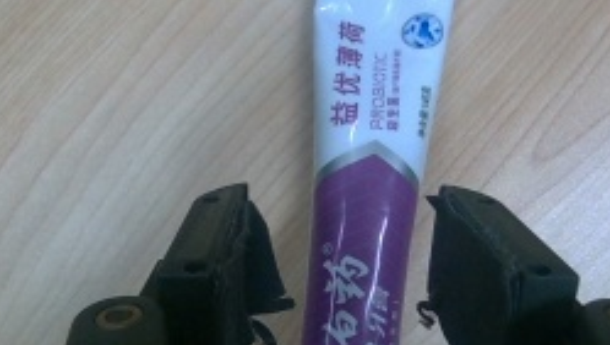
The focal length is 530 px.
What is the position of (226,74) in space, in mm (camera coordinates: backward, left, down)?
(-183, 27, -33)

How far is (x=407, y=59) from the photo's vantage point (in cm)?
16.6

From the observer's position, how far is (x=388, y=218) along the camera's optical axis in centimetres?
14.8

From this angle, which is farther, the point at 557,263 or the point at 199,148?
the point at 199,148

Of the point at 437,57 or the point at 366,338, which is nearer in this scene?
the point at 366,338

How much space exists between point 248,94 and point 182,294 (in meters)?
0.116

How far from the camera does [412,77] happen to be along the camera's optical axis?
0.535 feet

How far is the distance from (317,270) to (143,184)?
0.069 m

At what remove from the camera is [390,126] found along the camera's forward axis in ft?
0.511

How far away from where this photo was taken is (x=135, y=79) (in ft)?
0.603

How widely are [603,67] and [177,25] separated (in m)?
0.142

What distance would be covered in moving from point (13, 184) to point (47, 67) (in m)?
0.043

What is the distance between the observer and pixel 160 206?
0.176m

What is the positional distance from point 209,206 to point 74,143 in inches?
4.12

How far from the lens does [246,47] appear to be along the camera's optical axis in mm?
184

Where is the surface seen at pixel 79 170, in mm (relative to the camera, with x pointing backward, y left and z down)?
(-180, 77, -1)

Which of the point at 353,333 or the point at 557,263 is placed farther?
the point at 353,333

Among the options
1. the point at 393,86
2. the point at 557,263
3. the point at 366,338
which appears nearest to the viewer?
the point at 557,263

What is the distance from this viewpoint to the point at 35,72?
7.33 inches

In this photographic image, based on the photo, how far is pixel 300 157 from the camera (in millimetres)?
177

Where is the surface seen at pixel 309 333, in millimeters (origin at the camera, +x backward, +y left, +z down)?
(-146, -1, 45)

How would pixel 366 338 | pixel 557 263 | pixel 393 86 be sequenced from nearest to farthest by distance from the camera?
pixel 557 263 → pixel 366 338 → pixel 393 86
